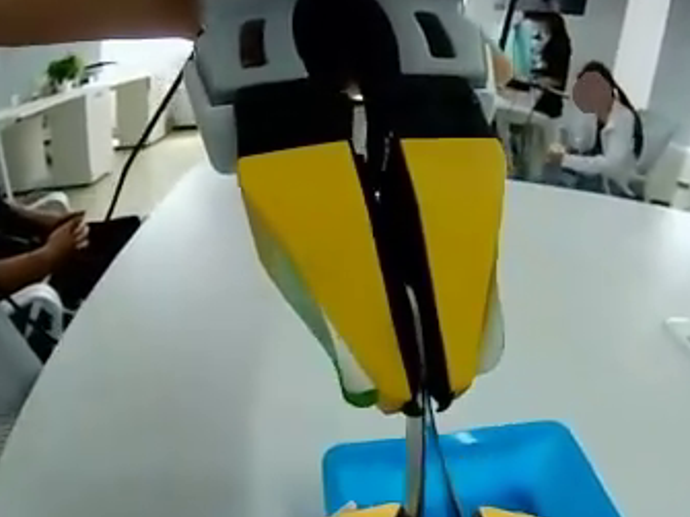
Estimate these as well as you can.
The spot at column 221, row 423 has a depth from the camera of 25.1 cm.
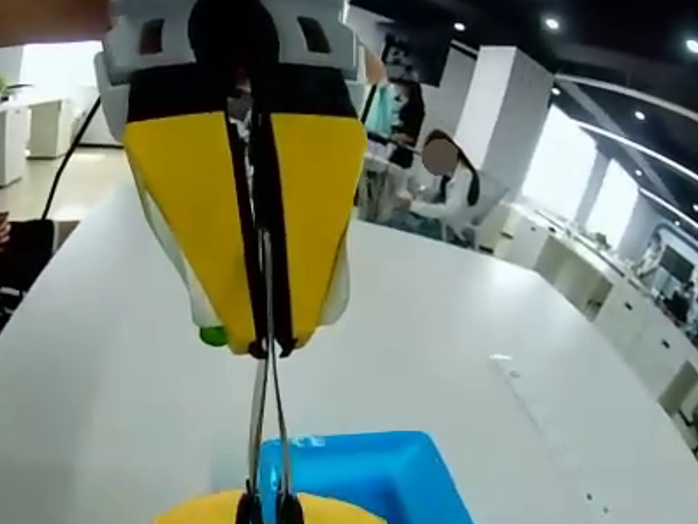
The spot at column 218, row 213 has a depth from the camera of 6.6 cm.
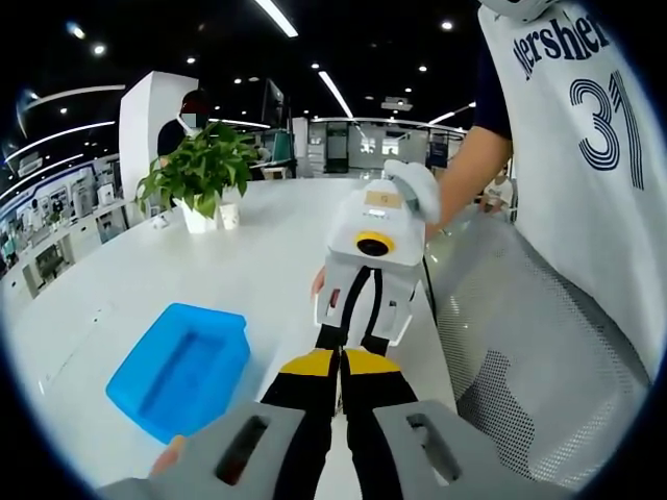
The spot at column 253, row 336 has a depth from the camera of 26.3 cm.
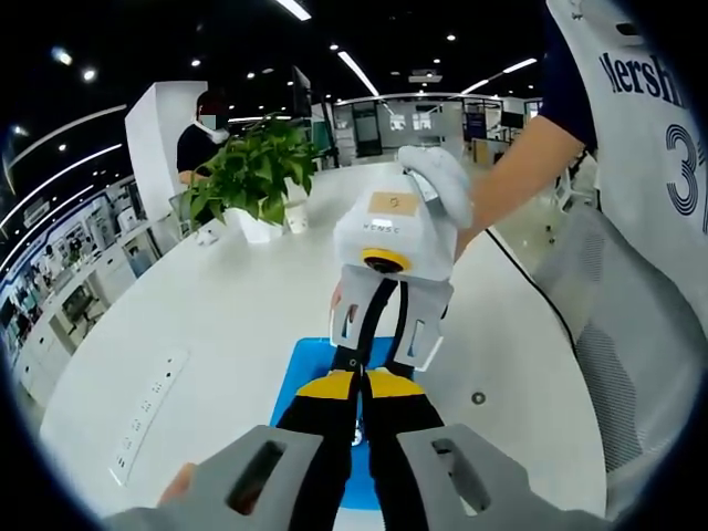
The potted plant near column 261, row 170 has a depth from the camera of 44.2 cm.
